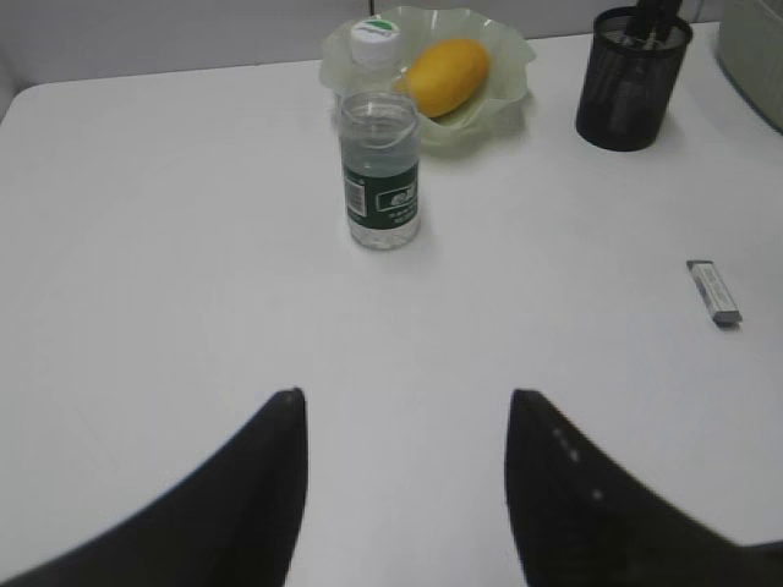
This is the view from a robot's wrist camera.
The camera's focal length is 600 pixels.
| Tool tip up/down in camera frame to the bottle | up |
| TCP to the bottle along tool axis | 0.32 metres |
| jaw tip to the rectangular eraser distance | 0.38 metres |
